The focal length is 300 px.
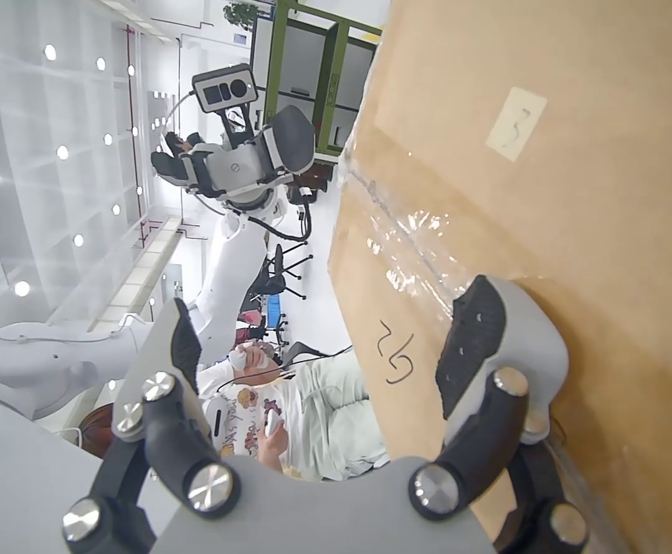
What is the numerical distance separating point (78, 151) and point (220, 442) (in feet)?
20.926

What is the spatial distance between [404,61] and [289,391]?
0.990m

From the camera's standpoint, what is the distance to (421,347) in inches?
5.94

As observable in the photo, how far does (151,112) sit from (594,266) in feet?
25.405

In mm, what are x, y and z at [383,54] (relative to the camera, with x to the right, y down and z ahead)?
(30, -145, 189)

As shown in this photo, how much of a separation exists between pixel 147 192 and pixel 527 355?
773.1 centimetres

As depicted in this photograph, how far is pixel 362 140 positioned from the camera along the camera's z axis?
219 millimetres

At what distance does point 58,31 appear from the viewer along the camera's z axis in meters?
4.183

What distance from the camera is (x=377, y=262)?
0.203 m

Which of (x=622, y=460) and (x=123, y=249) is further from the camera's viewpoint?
(x=123, y=249)

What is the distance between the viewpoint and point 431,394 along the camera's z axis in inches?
5.65

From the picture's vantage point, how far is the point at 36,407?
15.32 inches

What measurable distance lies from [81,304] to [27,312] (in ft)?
3.202

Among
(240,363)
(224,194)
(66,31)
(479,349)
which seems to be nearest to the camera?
(479,349)

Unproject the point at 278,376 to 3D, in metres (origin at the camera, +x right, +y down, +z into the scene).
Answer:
(-0.219, 0.372, 1.098)

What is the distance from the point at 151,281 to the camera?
601.0 centimetres

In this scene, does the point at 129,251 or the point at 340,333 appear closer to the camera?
the point at 340,333

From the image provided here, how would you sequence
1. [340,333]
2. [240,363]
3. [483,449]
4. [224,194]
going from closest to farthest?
1. [483,449]
2. [224,194]
3. [240,363]
4. [340,333]

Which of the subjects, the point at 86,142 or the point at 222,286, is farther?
the point at 86,142

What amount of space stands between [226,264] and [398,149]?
1.269ft

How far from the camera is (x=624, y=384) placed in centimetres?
6.9

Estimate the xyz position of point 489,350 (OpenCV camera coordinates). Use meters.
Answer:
(0.043, 0.020, 0.081)

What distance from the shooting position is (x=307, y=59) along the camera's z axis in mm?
1661
